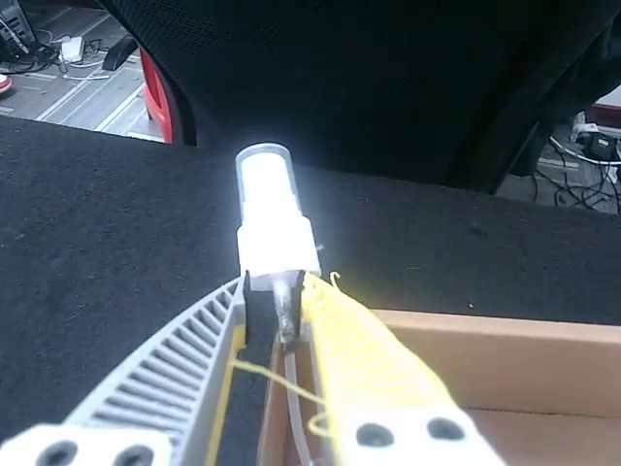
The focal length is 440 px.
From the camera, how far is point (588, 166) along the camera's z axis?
1314 millimetres

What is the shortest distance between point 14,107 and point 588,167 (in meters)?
1.77

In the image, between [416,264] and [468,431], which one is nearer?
[468,431]

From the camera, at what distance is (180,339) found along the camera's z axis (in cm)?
10.0

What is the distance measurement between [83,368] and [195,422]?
115mm

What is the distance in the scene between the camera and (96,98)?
143.6 centimetres

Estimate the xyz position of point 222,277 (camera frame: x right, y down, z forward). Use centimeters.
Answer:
(-3.5, 2.3, 20.2)

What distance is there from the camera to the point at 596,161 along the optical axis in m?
1.32

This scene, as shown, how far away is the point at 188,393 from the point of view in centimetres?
8.7

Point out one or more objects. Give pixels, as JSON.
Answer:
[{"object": "dip tube", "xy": [296, 415]}, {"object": "cardboard box", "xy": [505, 368]}]

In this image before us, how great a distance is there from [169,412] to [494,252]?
17.6cm

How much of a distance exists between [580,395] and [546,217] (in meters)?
0.10

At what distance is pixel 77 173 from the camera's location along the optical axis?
253mm

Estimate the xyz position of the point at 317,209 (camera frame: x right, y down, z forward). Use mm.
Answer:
(10, -9, 234)

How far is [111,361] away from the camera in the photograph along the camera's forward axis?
17.6 cm

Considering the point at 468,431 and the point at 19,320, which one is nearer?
the point at 468,431

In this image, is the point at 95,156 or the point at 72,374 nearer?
the point at 72,374

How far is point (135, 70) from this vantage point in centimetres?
153.1
